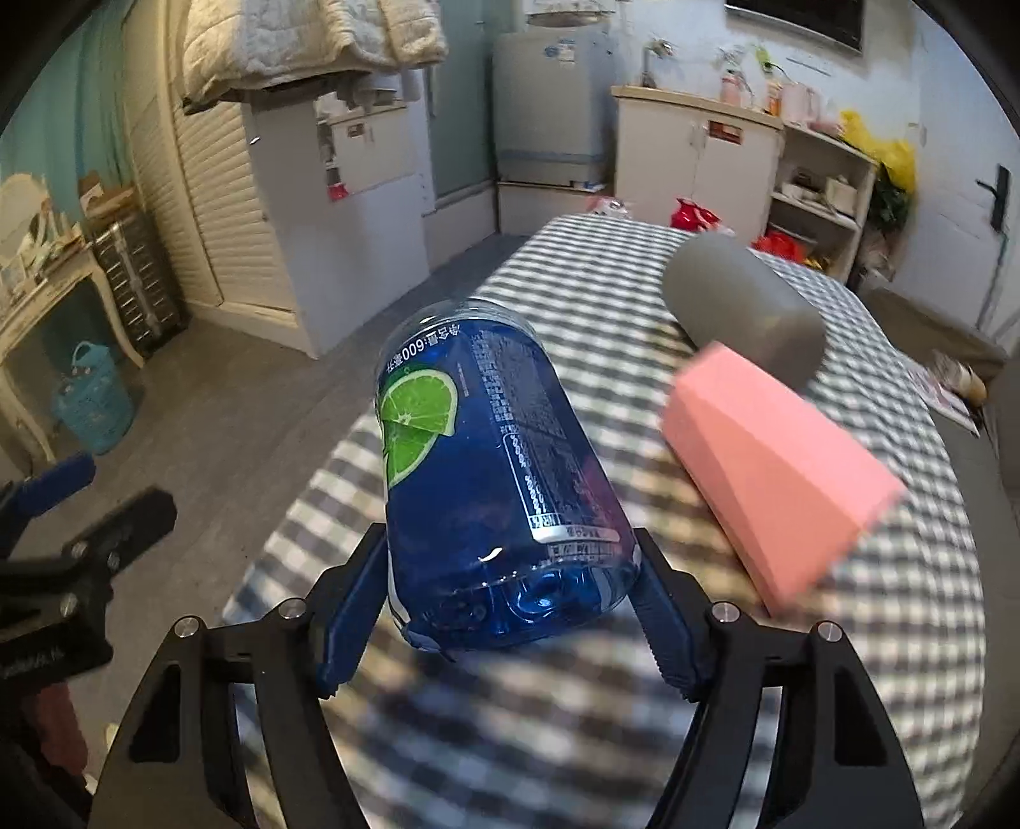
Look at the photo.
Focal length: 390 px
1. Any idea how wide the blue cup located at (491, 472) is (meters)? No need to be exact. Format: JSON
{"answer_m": 0.05}
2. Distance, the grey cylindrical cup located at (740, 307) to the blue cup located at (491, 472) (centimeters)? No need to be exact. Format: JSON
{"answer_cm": 15}
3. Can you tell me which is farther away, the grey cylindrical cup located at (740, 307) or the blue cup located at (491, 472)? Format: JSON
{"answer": "grey cylindrical cup"}
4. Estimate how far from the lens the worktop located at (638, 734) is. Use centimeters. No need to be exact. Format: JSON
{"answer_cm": 9}
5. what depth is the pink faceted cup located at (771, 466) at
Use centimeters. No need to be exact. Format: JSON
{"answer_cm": 10}
